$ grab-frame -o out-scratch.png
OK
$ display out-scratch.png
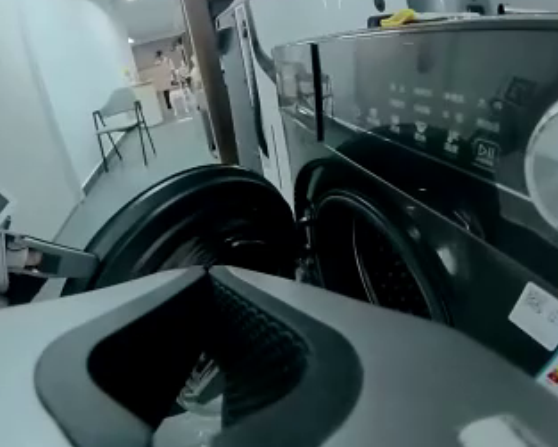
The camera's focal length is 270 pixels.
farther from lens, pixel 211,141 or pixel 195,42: pixel 211,141
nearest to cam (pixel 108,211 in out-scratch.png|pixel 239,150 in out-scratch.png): pixel 239,150 in out-scratch.png
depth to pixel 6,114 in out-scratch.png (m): 0.95
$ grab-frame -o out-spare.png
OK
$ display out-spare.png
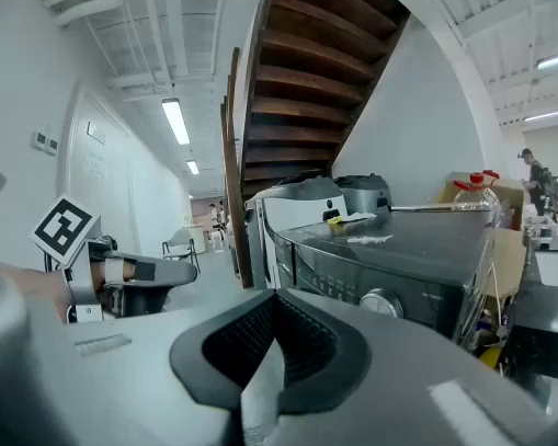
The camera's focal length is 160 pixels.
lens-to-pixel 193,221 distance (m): 4.07
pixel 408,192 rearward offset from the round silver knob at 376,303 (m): 0.99
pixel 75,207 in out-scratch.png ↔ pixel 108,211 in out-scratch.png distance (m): 0.35
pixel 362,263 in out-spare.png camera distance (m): 0.23
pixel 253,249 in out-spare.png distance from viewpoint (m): 1.21
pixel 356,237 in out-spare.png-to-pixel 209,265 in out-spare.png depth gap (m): 2.62
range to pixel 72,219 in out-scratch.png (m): 1.58
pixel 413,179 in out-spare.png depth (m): 1.12
